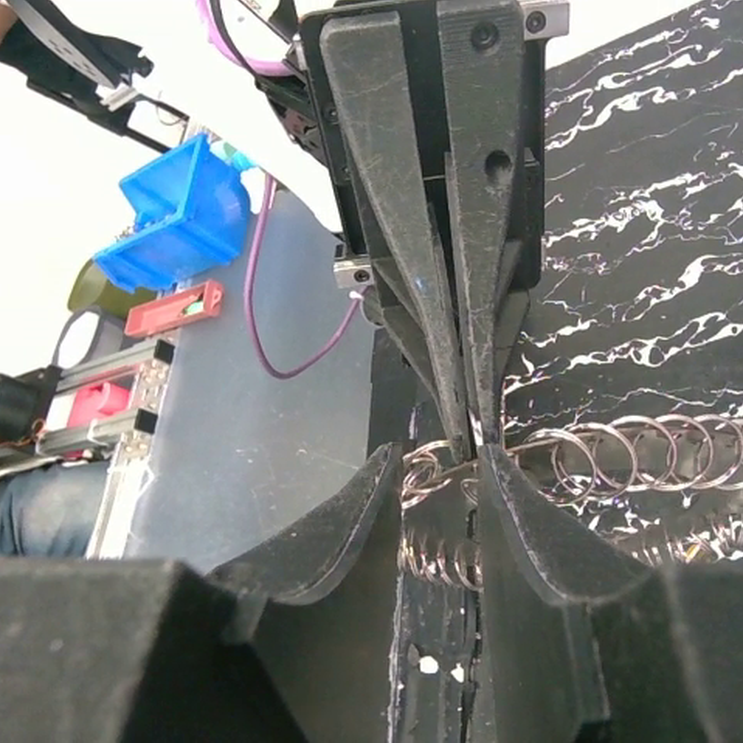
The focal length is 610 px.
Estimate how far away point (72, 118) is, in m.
2.32
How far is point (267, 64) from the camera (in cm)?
31.2
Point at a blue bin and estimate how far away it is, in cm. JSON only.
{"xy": [188, 199], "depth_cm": 81.6}
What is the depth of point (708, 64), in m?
0.58
